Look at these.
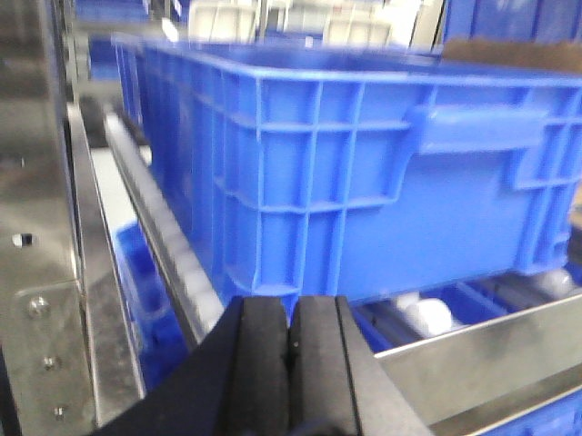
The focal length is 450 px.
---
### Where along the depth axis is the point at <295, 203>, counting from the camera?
Approx. 10.5 inches

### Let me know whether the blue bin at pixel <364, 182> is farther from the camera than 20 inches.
No

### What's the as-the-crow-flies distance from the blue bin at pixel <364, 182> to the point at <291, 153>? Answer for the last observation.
Approx. 2.3 inches

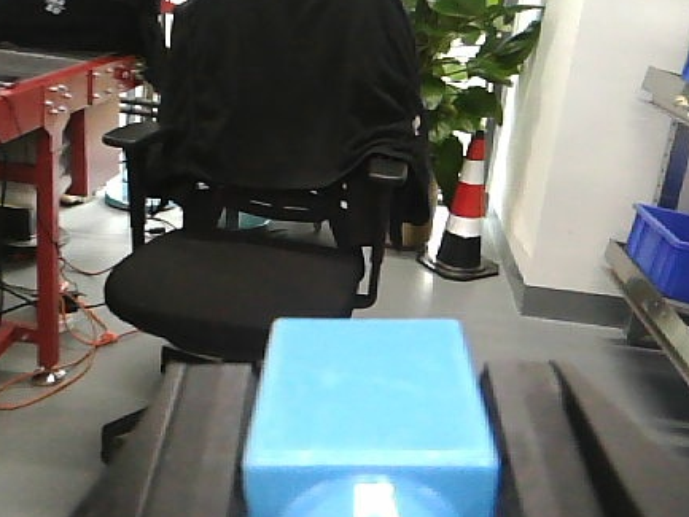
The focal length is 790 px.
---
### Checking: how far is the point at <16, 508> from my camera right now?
Approx. 61.0 inches

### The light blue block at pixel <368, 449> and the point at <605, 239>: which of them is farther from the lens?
The point at <605, 239>

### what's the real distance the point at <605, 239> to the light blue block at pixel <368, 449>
Approx. 104.1 inches

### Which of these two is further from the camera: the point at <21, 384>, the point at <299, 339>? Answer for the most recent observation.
The point at <21, 384>

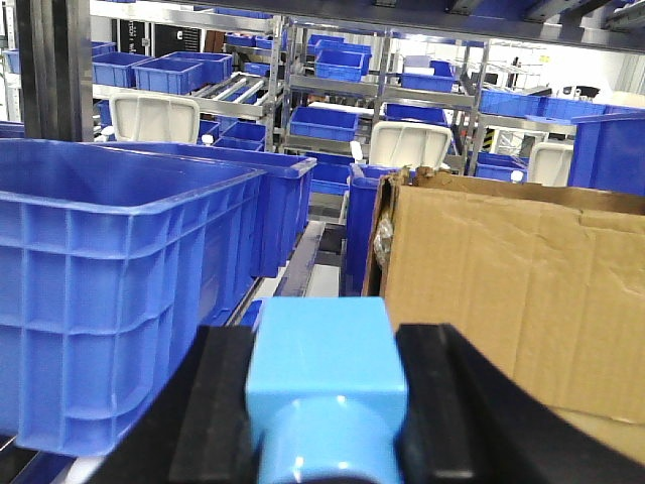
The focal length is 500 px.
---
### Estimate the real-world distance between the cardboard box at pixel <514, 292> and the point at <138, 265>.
Approx. 10.9 inches

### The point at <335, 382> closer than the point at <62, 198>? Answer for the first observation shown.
Yes

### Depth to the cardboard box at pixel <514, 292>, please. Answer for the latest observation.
Approx. 15.3 inches

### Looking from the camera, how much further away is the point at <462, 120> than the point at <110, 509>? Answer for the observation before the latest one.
Approx. 109.8 inches

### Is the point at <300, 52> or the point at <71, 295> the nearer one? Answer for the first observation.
The point at <71, 295>

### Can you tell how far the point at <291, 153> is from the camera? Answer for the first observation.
Approx. 10.1 inches

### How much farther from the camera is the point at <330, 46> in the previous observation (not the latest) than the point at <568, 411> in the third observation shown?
60.4 inches

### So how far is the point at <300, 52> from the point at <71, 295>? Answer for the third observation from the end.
Approx. 20.6 inches

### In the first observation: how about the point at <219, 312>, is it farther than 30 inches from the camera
No

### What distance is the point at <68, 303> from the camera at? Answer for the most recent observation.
Approx. 11.8 inches

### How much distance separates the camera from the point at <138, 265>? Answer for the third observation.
Approx. 12.6 inches

